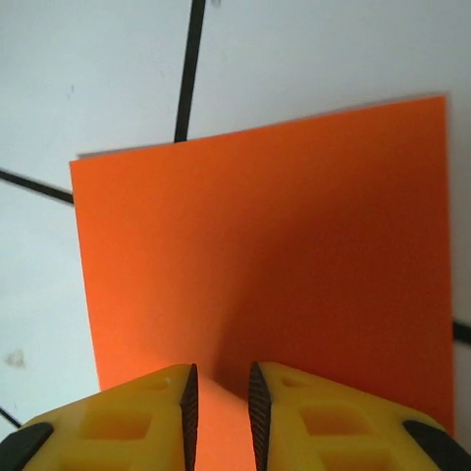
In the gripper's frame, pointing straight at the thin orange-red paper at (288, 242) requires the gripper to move up.
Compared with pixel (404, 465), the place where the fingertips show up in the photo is higher.
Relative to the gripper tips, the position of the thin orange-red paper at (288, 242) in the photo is higher.
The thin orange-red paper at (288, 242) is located 37 mm from the end effector's fingertips.
